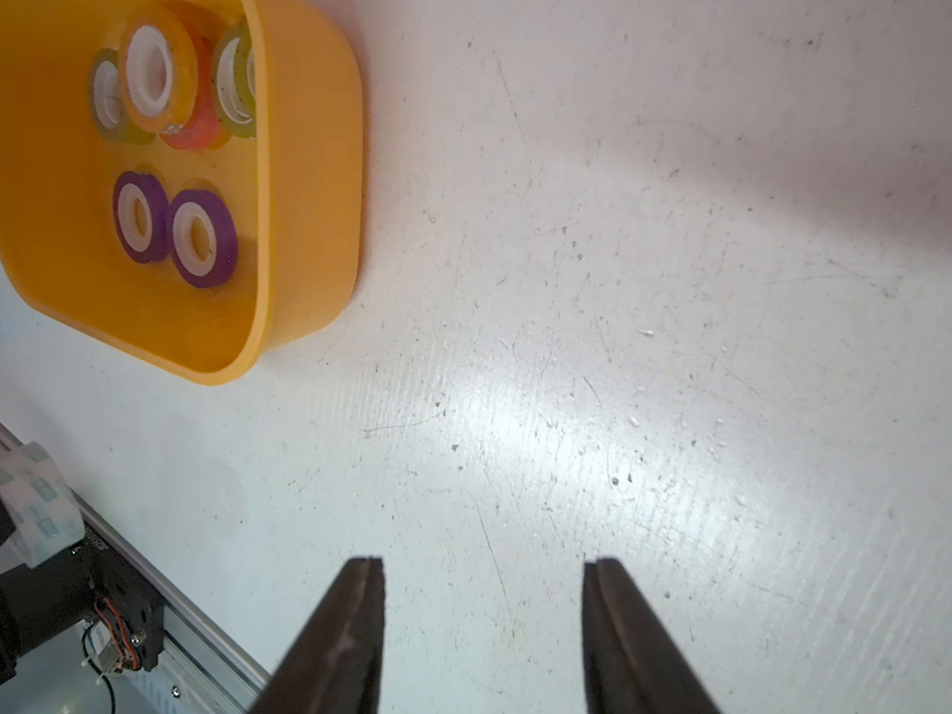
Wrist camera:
How far away does the purple roll at (202, 228) sit from the point where this was shot? -> 29.9 cm
do i go right to grab the purple roll at (202, 228)? Answer yes or no. -> No
